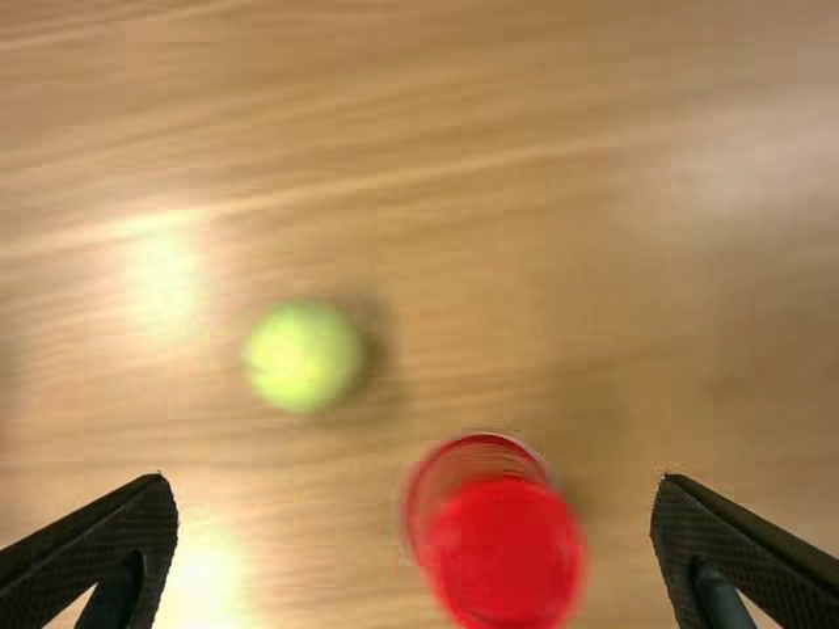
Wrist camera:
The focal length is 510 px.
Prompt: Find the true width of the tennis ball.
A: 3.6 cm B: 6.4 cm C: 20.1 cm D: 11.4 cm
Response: B

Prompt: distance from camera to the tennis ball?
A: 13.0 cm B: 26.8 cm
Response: B

